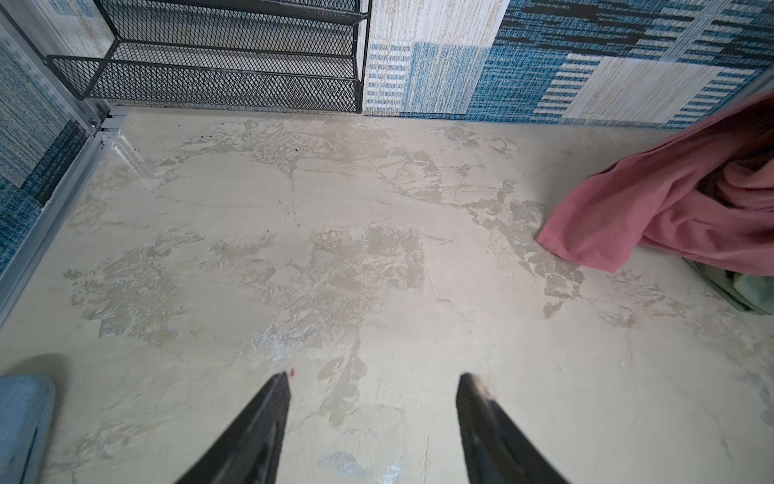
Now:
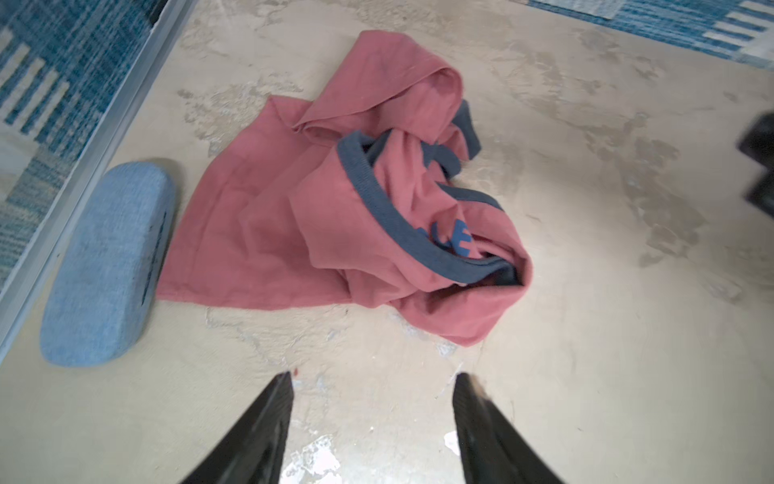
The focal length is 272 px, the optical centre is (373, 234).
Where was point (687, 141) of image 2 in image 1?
[547, 195]
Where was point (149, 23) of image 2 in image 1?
[39, 204]
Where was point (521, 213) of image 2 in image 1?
[432, 299]
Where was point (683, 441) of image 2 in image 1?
out of view
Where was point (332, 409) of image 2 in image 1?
out of view
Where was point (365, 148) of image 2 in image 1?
hidden
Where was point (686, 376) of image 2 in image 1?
[617, 416]
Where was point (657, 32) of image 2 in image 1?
[502, 116]
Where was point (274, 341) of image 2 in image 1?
out of view
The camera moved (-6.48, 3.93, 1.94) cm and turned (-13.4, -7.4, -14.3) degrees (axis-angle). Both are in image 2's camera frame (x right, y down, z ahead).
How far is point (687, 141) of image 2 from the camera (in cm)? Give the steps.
Match in image 1: (547, 195)
Lens distortion: small
With the camera's turn undone = (547, 195) rotated by (13.4, 7.4, 14.3) degrees = (625, 177)
Shift in x = 625 − 687 = -62 px
Pixels from centre = 625 − 373 = 252 px
Depth = (focal length × move right − pixels from centre × move ahead) / shift = (272 × (-6.48) − 252 × 1.94) / (-62) = (-1762.56 − 488.88) / (-62) = -2251.44 / (-62) = 36.3 cm
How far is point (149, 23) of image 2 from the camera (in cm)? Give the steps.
Match in image 1: (39, 204)
Lens distortion: small, but non-square pixels can throw off triangulation
Depth ≈ 37.5 cm
